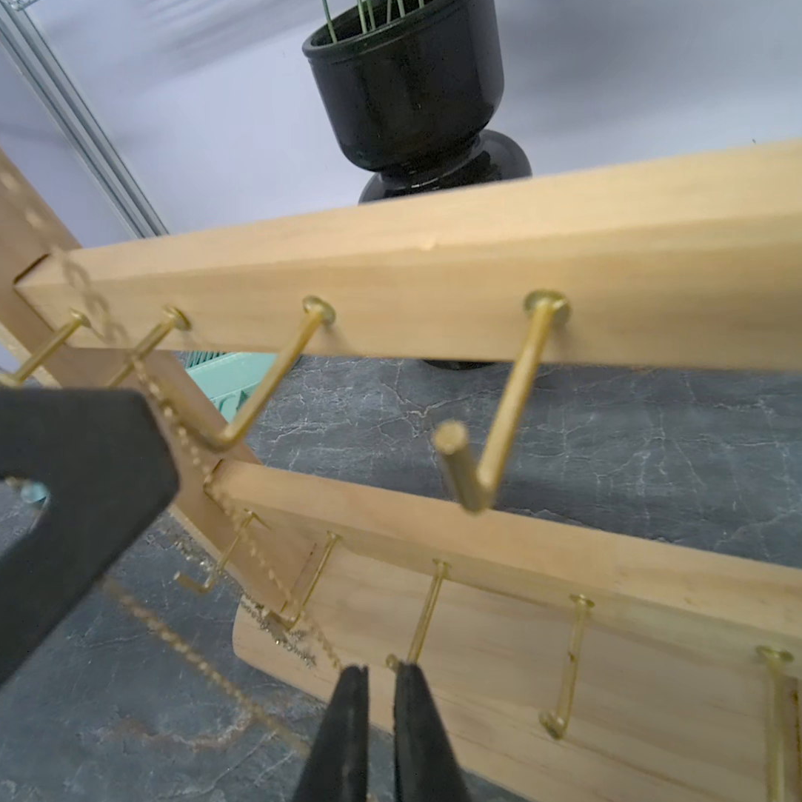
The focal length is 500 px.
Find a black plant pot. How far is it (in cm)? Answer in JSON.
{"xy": [412, 80], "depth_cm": 19.7}
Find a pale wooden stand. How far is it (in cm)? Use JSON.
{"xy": [763, 255], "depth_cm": 5.5}
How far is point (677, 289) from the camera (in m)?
0.061
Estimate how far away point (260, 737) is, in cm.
21.9
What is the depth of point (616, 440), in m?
0.252
